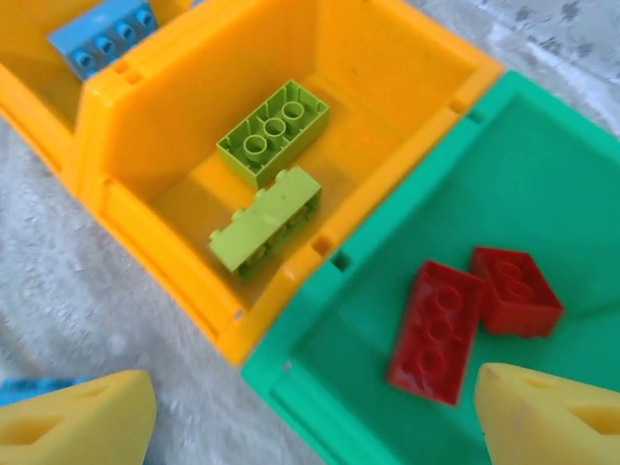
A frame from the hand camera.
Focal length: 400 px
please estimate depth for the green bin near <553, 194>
approximately 19.7 centimetres

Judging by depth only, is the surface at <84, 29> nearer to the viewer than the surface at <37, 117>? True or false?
false

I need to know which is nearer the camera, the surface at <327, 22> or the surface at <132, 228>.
the surface at <132, 228>

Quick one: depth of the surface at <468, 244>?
approximately 22.9 centimetres

